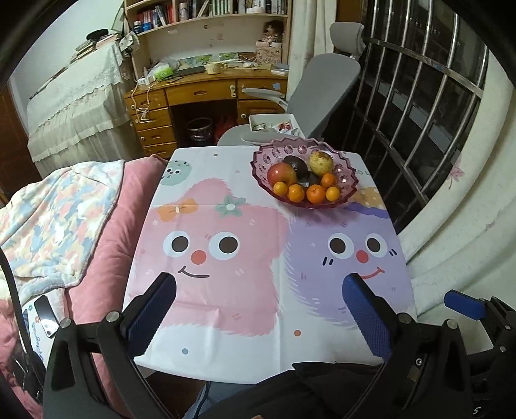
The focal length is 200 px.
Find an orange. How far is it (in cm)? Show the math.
Pixel: (316, 194)
Edges: (315, 184), (315, 204)
Apparent size = 204 − 184 = 20 px
Actual size ≈ 4.5 cm
Depth = focal length × actual size ÷ apparent size = 200 × 4.5 ÷ 20 = 45.0 cm
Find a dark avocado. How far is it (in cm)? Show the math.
Pixel: (298, 165)
Edges: (288, 155), (306, 175)
Apparent size = √((306 − 288)² + (175 − 155)²) = 27 px
Actual size ≈ 7.3 cm
Depth = focal length × actual size ÷ apparent size = 200 × 7.3 ÷ 27 = 54.1 cm
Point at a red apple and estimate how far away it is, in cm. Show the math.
Pixel: (280, 172)
Edges: (267, 174), (295, 174)
Apparent size = 295 − 267 = 28 px
Actual size ≈ 6.6 cm
Depth = focal length × actual size ÷ apparent size = 200 × 6.6 ÷ 28 = 47.1 cm
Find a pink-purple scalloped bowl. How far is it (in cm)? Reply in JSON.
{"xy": [273, 153], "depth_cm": 53.7}
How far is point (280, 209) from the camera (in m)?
0.480
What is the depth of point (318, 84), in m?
0.679
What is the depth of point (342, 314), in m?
0.332
